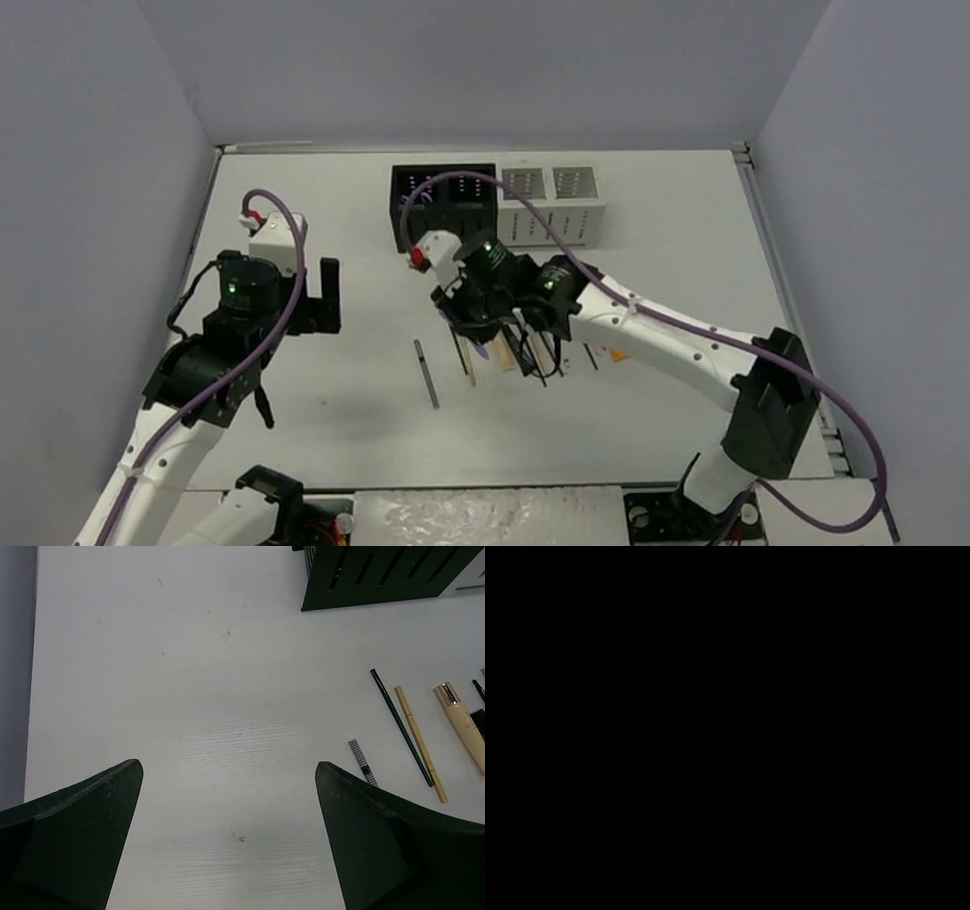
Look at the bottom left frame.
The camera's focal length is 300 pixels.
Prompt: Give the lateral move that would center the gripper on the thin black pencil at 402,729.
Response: I'd say 8.2 inches right.

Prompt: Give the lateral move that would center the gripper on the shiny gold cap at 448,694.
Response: I'd say 10.4 inches right.

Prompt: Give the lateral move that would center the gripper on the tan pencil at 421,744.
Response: I'd say 9.1 inches right.

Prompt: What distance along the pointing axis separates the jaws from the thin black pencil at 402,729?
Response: Close to 6.2 inches.

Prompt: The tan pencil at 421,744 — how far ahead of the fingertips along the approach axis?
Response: 5.5 inches in the pointing direction.

